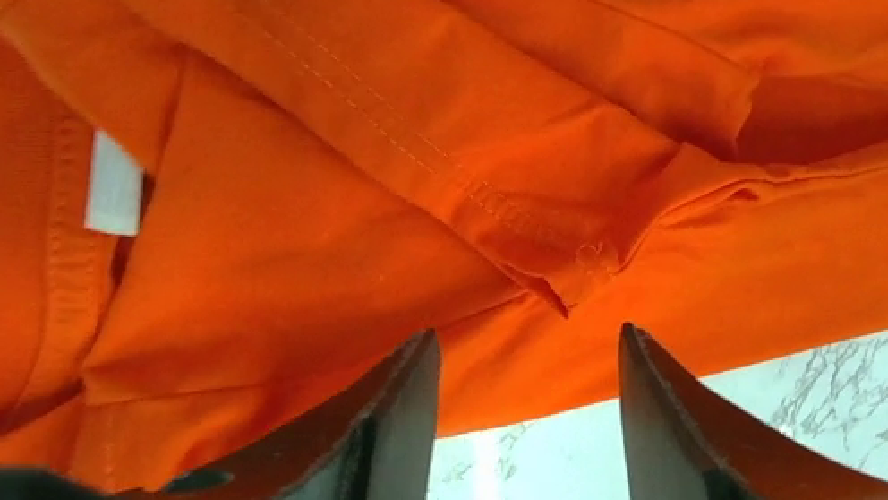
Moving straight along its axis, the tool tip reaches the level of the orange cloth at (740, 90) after 105 mm.
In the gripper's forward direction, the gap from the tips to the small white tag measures 47 mm.
